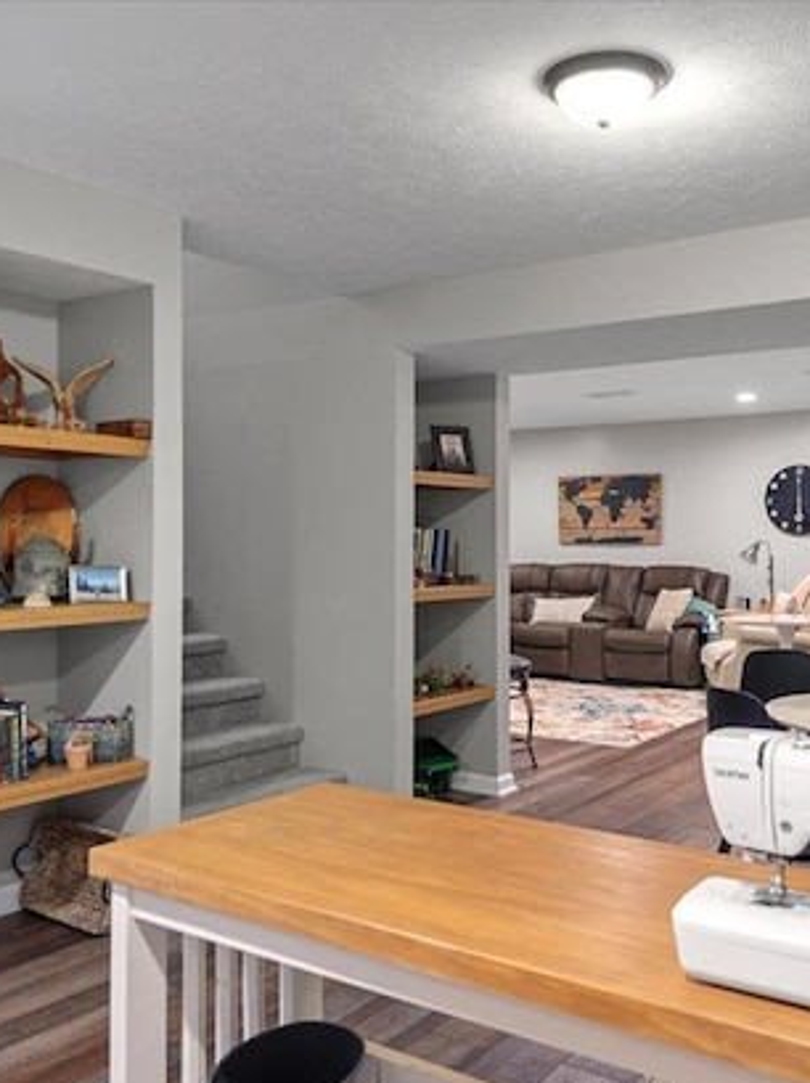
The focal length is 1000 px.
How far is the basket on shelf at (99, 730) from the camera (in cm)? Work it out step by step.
Opposite edges: (48, 739), (133, 734)
True size ≈ 28.8 cm
Size in the image = √((133 − 48)² + (739 − 734)²) = 85 px
Depth = focal length × true size ÷ size in the image = 1000 × 28.8 ÷ 85 = 338.8 cm
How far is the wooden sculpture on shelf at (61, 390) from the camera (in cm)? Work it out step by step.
Opposite edges: (7, 360), (116, 360)
True size ≈ 36.3 cm
Size in the image = 116 − 7 = 109 px
Depth = focal length × true size ÷ size in the image = 1000 × 36.3 ÷ 109 = 333.0 cm
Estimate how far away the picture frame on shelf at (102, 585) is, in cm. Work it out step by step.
Opposite edges: (68, 583), (129, 583)
True size ≈ 20.9 cm
Size in the image = 129 − 68 = 61 px
Depth = focal length × true size ÷ size in the image = 1000 × 20.9 ÷ 61 = 342.6 cm
